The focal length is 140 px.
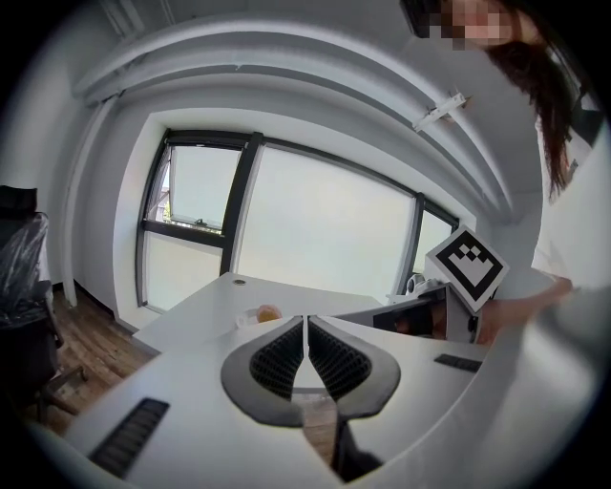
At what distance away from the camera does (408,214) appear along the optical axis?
134.8cm

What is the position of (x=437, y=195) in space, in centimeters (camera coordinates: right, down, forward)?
(137.9, -51.7, 116.2)

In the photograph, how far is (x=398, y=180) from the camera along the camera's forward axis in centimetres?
119.4

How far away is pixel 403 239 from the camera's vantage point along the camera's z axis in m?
1.36

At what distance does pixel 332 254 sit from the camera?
48.39 inches

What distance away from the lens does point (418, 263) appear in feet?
4.59

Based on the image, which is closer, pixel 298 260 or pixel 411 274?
pixel 298 260

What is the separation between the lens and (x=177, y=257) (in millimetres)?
986

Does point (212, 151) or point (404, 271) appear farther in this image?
point (404, 271)

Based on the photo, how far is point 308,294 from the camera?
28.00 inches

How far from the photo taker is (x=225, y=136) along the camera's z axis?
3.088 ft

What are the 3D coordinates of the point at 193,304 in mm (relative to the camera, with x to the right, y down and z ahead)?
(-364, 193, 374)

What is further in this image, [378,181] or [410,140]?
[378,181]

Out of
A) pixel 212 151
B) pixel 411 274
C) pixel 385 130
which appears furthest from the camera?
pixel 411 274

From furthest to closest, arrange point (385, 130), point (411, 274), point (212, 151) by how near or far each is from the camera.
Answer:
point (411, 274), point (212, 151), point (385, 130)

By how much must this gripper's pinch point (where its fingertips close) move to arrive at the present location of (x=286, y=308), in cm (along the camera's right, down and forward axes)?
(-8.4, 19.5, 41.3)

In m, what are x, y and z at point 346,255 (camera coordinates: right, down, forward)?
(0.350, 0.099, 1.252)

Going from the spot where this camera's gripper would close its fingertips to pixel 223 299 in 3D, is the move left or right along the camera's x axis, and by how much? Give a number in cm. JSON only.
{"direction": "left", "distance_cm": 31.1}

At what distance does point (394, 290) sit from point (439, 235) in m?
0.97

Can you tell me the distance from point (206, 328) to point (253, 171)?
1.09m

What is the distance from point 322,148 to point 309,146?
0.11m

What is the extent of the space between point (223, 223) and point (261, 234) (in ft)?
0.97

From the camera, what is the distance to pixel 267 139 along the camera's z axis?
1010mm

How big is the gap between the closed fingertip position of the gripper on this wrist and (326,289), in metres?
1.20

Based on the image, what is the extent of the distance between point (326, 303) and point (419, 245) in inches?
55.27

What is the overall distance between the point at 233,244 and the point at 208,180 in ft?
2.15

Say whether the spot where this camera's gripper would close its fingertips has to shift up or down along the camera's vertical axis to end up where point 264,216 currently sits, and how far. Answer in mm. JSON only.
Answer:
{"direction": "up", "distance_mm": 276}
